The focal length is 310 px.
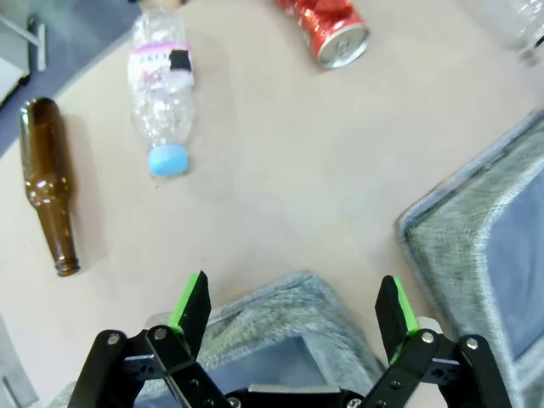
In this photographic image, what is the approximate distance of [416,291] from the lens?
0.232 meters

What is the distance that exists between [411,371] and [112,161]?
0.302 meters

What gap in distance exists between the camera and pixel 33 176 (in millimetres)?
245

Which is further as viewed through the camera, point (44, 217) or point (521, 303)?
point (44, 217)

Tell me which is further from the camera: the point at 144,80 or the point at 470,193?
the point at 144,80

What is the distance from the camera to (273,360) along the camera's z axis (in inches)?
9.35

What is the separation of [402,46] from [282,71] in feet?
0.393

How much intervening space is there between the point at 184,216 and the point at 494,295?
0.284m

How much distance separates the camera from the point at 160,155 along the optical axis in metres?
0.238

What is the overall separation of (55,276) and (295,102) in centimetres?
31.3

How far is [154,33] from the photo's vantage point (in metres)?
0.236

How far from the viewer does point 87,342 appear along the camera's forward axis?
268mm

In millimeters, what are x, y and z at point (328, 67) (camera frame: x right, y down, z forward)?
(51, -127, 256)

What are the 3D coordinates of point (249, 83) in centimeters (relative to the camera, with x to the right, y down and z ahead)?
(-2.1, -11.4, 26.6)

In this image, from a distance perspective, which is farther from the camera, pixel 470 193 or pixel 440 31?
pixel 440 31

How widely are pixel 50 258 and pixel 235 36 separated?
12.28 inches

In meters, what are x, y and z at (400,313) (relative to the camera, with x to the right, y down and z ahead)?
(0.050, 0.041, 0.109)

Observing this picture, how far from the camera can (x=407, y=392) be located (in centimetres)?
7.0

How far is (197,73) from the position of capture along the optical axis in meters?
0.275

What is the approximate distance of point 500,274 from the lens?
0.699ft

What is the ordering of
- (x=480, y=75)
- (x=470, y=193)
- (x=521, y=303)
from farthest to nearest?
(x=480, y=75), (x=521, y=303), (x=470, y=193)

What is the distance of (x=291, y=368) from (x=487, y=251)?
19.3cm

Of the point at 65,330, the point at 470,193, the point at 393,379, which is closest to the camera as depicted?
the point at 393,379
